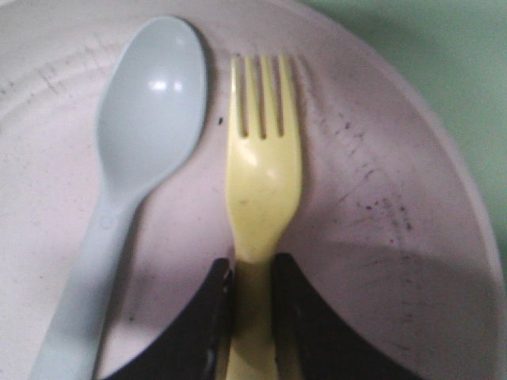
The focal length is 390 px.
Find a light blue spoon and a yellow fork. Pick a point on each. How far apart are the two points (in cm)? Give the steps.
Light blue spoon: at (150, 119), depth: about 12.3 cm
Yellow fork: at (263, 186), depth: about 11.6 cm
Gap across the image: about 4.1 cm
Depth gap = 12.3 - 11.6 = 0.7 cm
Distance = sqrt(gap across the image^2 + depth gap^2) = sqrt(4.1^2 + 0.7^2) = 4.2 cm
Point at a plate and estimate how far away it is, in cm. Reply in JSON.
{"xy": [390, 235], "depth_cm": 12.5}
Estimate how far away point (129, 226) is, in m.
0.125
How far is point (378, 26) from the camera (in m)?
0.131
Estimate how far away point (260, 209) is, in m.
0.115
